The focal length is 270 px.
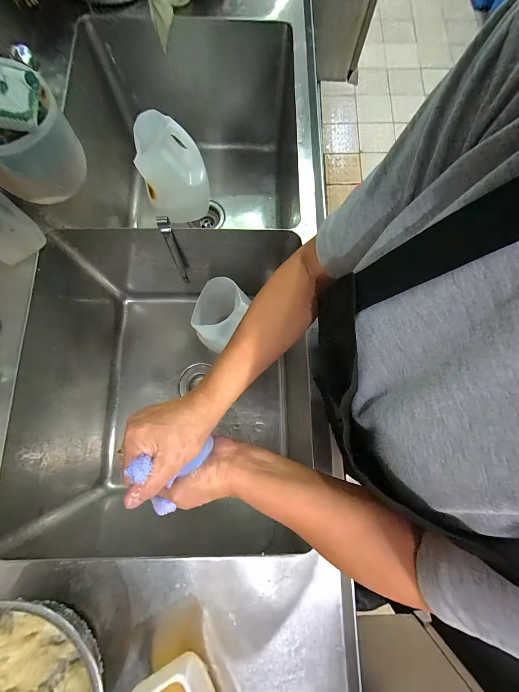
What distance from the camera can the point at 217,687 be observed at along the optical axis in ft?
1.15

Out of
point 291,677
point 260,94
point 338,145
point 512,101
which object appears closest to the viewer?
point 512,101

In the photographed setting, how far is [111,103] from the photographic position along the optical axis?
2.374 feet

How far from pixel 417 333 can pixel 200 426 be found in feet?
0.67

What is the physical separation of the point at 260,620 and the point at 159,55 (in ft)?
3.71

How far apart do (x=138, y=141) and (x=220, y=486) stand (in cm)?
72.9

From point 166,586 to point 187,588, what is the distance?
0.03 m

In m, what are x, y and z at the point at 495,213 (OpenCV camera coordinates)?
(0.130, -0.073, 0.150)

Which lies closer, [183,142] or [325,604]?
[325,604]

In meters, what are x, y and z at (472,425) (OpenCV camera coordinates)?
(0.126, 0.047, 0.161)

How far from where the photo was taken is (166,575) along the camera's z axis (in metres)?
0.37

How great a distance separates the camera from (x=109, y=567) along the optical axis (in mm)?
380

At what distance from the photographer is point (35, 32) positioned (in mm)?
502

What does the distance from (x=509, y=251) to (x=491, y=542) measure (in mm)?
163

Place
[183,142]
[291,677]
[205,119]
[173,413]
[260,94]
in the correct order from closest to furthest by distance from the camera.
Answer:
[173,413]
[291,677]
[183,142]
[260,94]
[205,119]

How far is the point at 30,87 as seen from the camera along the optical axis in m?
0.36

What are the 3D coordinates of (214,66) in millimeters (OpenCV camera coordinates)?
(-112, -698, 679)

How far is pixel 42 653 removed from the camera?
338 millimetres

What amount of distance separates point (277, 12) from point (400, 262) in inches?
35.62

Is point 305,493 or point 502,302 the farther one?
point 305,493

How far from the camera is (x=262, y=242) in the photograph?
0.52 metres

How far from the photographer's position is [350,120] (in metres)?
1.57

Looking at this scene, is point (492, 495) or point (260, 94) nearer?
point (492, 495)
